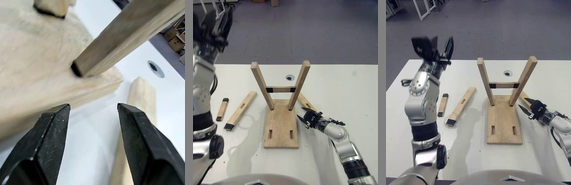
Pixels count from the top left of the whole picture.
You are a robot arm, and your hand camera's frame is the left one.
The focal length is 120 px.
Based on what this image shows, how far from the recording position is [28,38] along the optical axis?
0.112m

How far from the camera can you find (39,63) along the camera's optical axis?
0.101 meters

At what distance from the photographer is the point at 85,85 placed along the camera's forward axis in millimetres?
115

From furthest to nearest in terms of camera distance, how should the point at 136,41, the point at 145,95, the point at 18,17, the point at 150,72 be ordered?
the point at 150,72
the point at 145,95
the point at 18,17
the point at 136,41

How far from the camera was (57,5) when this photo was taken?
146 mm

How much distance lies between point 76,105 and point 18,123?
57 millimetres

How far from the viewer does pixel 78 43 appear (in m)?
0.150

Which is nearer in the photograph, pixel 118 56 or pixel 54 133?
pixel 54 133

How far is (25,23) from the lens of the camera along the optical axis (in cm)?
12.1

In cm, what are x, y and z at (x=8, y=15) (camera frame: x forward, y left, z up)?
(11.4, 7.8, 7.1)

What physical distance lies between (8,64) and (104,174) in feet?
0.400

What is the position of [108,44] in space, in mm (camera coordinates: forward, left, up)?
(93, -12, 37)

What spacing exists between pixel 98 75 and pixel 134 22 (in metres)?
0.065

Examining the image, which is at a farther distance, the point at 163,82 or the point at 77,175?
the point at 163,82

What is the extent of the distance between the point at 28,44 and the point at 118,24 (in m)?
0.078

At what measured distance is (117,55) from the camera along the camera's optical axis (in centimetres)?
10.2

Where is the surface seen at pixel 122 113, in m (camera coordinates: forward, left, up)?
(0.093, -0.024, -0.017)

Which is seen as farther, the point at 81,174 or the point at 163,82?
the point at 163,82

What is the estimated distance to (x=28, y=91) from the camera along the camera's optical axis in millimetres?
82

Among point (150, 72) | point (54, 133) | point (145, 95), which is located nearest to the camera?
point (54, 133)

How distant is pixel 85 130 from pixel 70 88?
4.8cm

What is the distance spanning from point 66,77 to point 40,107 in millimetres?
38

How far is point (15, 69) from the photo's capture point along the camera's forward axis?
8.8cm
